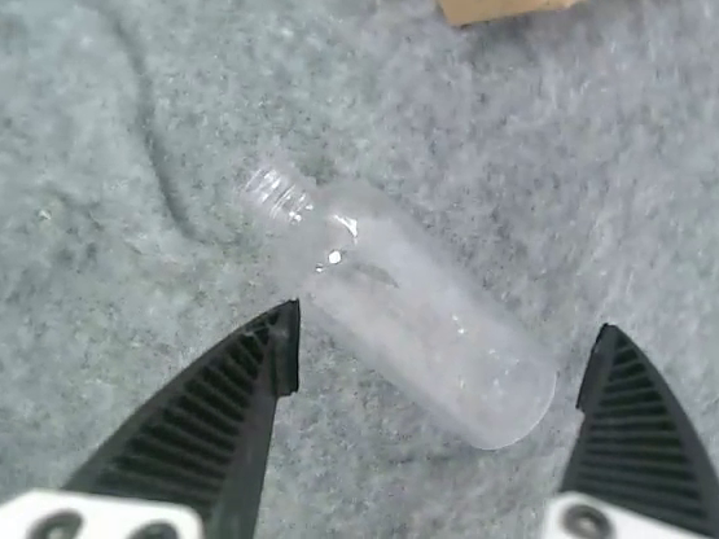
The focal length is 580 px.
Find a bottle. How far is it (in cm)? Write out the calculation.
Location: (365, 270)
Edges: (349, 347), (439, 247)
Span in pixels = √((439 − 349)² + (347 − 247)²) = 135 px
Actual span ≈ 4.8 cm
Distance = focal length × actual span / span in pixels = 580 × 4.8 / 135 = 20.6 cm
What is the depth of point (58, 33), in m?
0.16
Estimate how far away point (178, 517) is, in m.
0.07
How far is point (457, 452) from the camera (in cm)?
22.7
